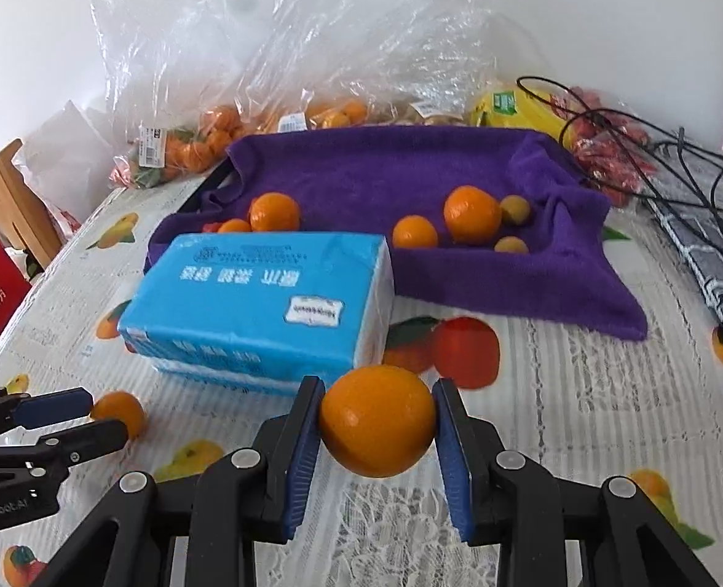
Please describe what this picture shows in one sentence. A black gripper holds an orange above a table with a patterned cover, on which there are a blue pack, a purple cloth with several fruits on it, and clear plastic bags of produce at the back.
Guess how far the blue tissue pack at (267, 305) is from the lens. 186 millimeters
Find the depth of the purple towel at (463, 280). 231 millimeters
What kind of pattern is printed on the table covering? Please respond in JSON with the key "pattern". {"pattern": "colourful fruit with green leaves on a pale, lace-like background"}
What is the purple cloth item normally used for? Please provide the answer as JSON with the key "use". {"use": "drying or wiping things"}
